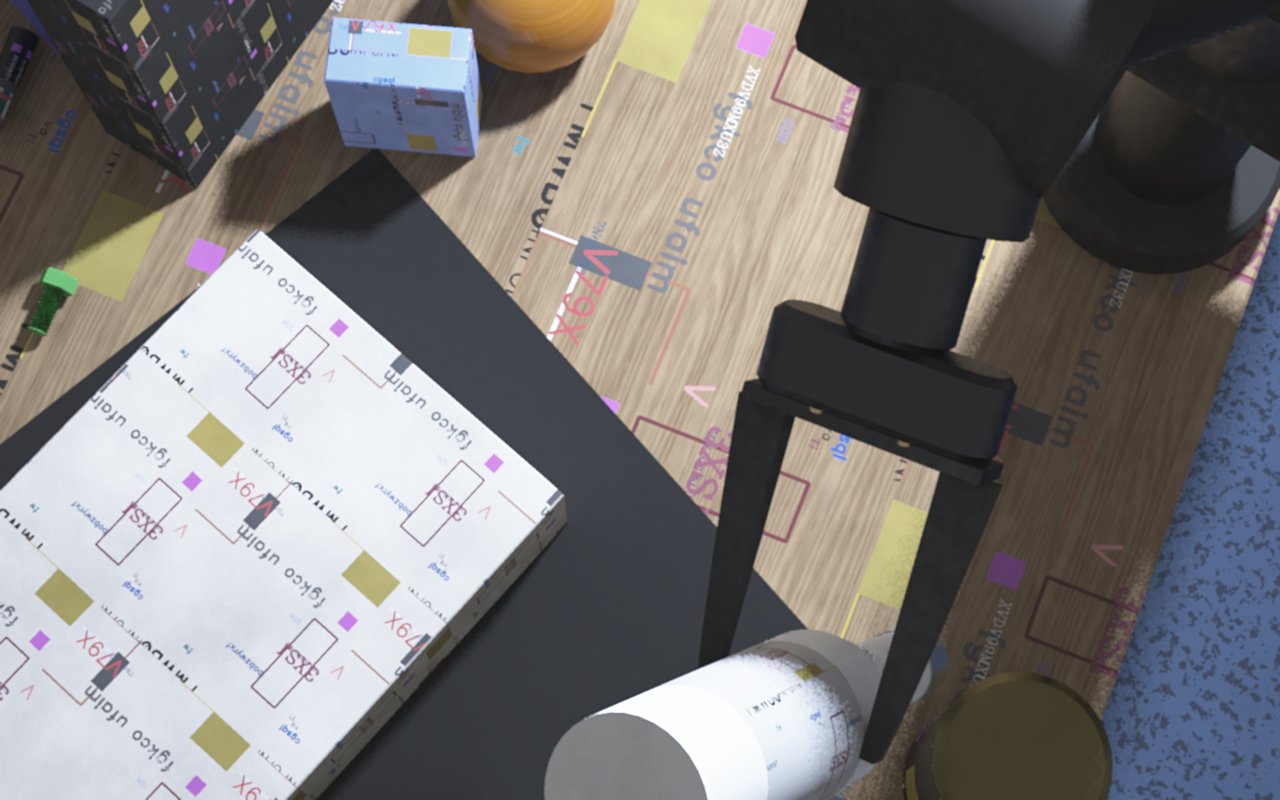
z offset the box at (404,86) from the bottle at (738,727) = 29.8 cm
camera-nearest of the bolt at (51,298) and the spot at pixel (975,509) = The spot at pixel (975,509)
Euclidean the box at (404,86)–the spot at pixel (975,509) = 38.7 cm
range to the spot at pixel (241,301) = 101.3 cm
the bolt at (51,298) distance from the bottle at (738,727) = 48.8 cm
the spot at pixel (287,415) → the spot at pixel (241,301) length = 5.8 cm
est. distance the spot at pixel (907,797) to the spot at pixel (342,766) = 25.3 cm
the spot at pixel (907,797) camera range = 100.2 cm
